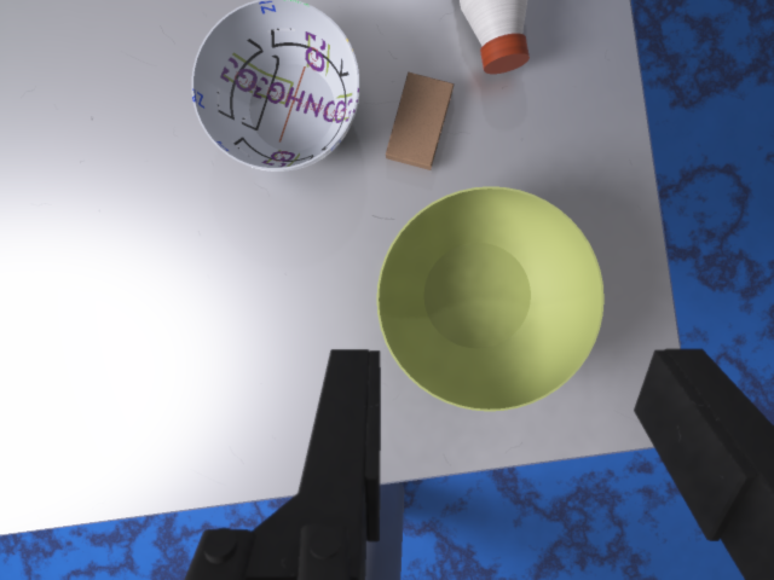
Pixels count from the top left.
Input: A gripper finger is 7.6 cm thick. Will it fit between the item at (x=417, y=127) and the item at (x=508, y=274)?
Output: no
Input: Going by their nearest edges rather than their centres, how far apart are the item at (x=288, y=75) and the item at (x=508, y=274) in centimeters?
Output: 6.6
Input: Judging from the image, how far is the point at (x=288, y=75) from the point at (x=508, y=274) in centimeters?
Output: 21.0
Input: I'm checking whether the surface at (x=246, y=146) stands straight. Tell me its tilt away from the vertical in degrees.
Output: 31
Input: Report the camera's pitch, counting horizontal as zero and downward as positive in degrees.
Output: 87
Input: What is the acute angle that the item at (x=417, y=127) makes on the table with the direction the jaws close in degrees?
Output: 74
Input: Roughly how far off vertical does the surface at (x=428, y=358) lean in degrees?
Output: 38
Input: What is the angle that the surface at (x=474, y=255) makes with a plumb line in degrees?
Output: 90
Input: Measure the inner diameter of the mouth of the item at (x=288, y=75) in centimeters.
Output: 10.3
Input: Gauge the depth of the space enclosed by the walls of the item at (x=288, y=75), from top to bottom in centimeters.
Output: 4.5
